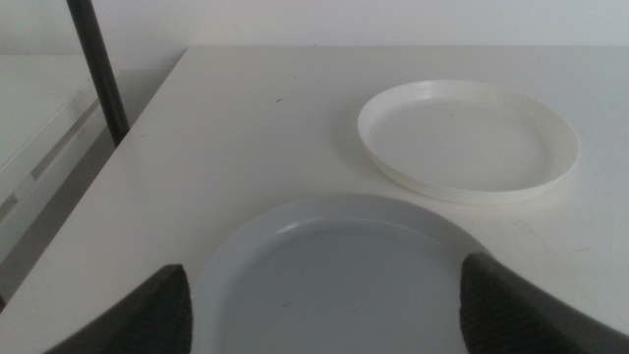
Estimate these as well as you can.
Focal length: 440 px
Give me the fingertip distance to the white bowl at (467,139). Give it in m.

0.341 m

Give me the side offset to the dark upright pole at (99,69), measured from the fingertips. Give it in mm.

left by 198 mm

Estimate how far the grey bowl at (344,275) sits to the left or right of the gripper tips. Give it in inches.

right by 0.6 in

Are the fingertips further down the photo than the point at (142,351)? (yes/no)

no

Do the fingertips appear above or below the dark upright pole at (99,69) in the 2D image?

below

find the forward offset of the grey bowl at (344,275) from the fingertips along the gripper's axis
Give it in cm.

14.9 cm

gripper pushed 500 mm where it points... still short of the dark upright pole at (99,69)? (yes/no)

no

